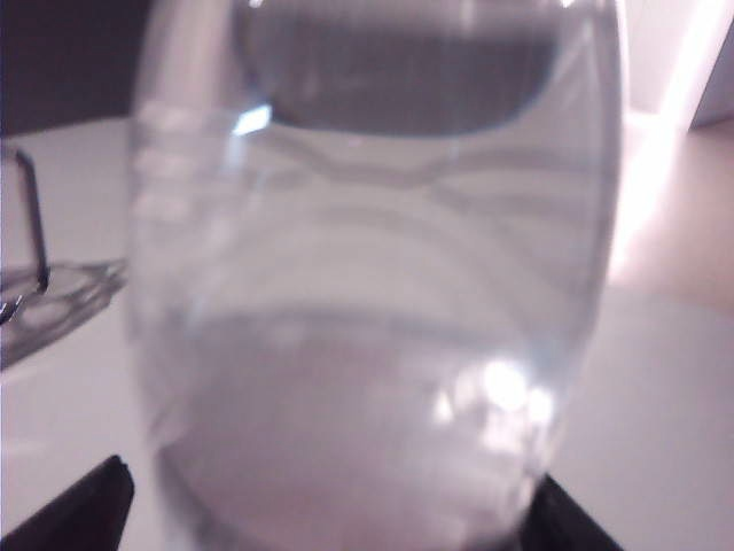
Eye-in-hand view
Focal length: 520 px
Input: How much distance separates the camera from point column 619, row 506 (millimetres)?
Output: 227 mm
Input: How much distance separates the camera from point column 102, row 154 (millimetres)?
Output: 521 mm
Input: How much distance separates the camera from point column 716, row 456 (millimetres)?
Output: 258 mm
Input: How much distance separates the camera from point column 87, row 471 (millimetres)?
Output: 215 mm
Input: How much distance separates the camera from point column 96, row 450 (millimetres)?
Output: 223 mm
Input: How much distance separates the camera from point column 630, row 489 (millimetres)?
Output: 235 mm
